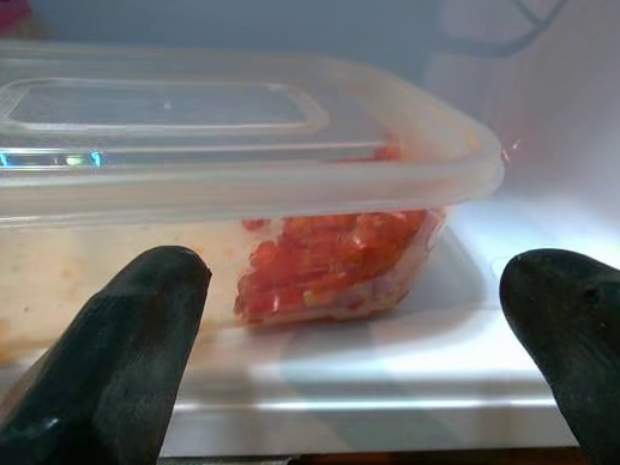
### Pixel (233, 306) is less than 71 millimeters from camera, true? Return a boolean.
false

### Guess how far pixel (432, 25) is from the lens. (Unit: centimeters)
27.2 centimeters

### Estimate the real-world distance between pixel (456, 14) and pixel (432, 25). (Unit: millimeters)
15 millimeters

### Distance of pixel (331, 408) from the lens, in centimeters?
12.9 centimeters

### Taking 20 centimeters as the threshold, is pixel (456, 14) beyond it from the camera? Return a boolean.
true

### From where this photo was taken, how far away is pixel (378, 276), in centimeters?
14.4 centimeters

